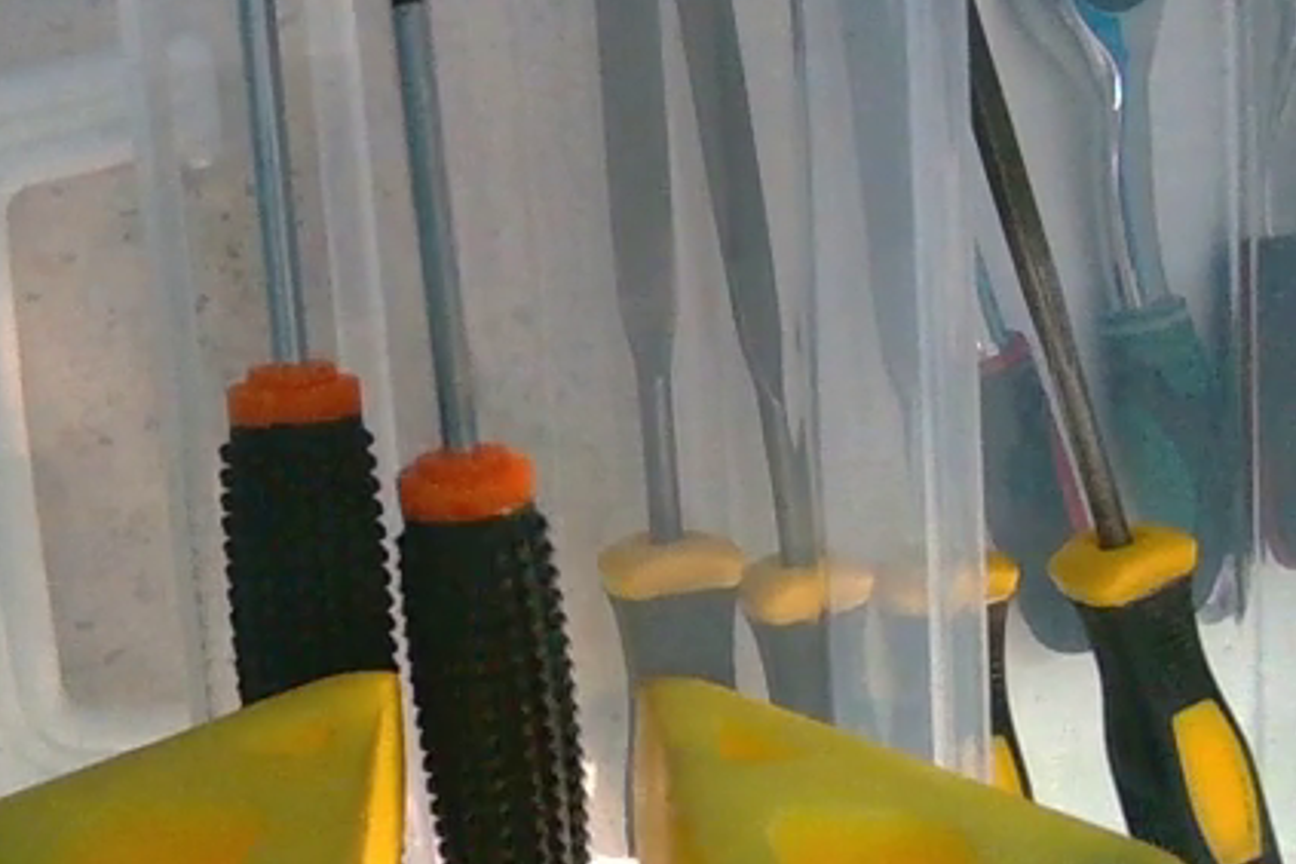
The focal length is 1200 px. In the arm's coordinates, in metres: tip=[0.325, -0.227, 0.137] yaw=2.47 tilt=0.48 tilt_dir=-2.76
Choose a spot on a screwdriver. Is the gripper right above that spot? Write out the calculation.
Screwdriver: pixel (1178, 749)
Going straight down, the gripper lands at: (511, 735)
Offset right in the picture ≈ 0.098 m
Offset up in the picture ≈ -0.027 m
Picture right, in the arm's axes = (cos(yaw), sin(yaw)) = (cos(2.47), sin(2.47)) = (-0.783, 0.622)
Picture up, in the arm's axes = (-sin(yaw), cos(yaw)) = (-0.622, -0.783)
Move = offset right · picture right + offset up · picture up = 0.098 · (-0.783, 0.622) + (-0.027) · (-0.622, -0.783) = (-0.060, 0.082) m
Goal = tip + move = (0.325, -0.227) + (-0.060, 0.082) = (0.265, -0.145) m
Distance to move = √((-0.060)² + 0.082²) = 0.102 m
Lined up (within 0.02 m)? 0.102 ≥ 0.02, so no
